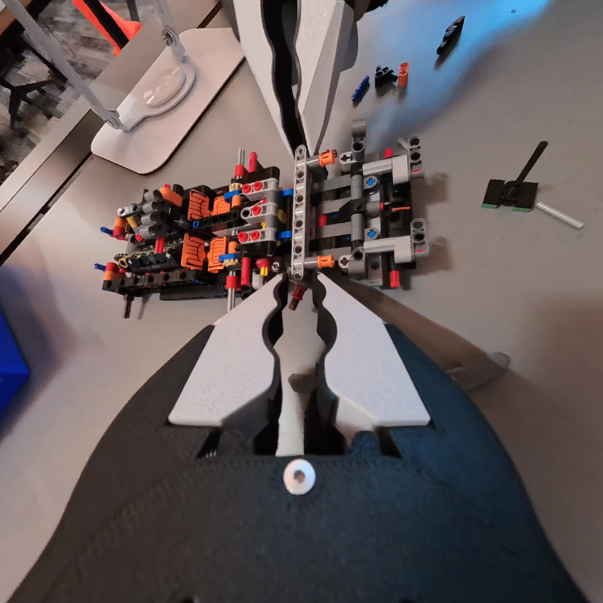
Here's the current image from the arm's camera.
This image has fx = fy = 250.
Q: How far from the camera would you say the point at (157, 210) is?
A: 165 millimetres.
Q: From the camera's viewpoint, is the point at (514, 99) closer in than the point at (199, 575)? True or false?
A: False.
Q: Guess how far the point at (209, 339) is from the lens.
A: 88 millimetres.
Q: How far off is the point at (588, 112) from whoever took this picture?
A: 155 millimetres.
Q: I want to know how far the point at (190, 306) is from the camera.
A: 206 millimetres.
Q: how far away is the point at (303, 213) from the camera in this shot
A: 148 millimetres.
